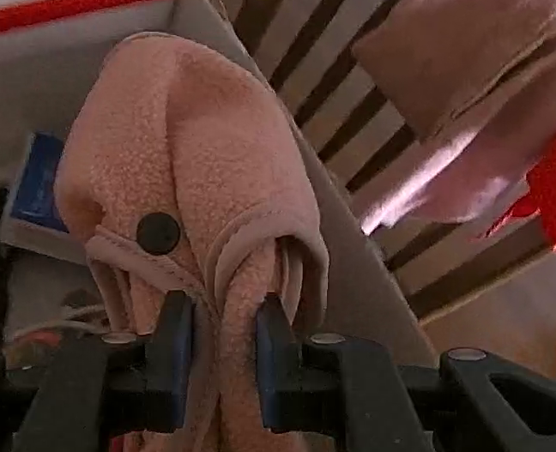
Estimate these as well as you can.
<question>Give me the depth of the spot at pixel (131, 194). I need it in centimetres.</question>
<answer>It's roughly 14.7 cm from the lens.</answer>
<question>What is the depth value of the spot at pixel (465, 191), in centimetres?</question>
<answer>I'd say 62.3 cm.</answer>
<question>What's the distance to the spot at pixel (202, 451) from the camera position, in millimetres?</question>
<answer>Maybe 132 mm.</answer>
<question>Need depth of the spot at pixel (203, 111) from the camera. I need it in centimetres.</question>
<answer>It's about 16.0 cm away.</answer>
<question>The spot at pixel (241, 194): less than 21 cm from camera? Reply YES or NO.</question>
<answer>YES.</answer>
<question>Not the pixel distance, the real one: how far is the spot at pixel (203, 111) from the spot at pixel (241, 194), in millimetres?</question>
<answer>Around 29 mm, point to point.</answer>
